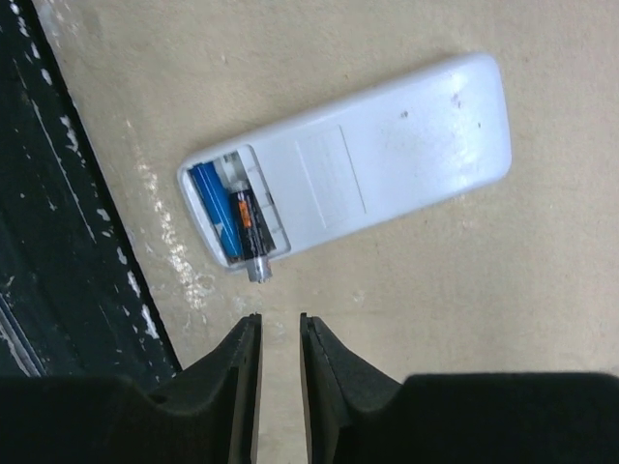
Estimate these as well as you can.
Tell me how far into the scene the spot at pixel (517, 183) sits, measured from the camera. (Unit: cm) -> 20.0 cm
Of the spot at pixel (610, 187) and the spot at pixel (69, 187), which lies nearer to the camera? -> the spot at pixel (69, 187)
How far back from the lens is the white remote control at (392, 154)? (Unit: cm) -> 16.8 cm
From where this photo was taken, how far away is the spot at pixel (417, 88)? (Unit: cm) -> 16.0 cm
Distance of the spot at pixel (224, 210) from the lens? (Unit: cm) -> 17.3 cm
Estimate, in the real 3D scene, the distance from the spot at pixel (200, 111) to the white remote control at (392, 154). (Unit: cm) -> 7.9 cm
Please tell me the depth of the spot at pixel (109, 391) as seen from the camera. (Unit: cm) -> 3.2 cm
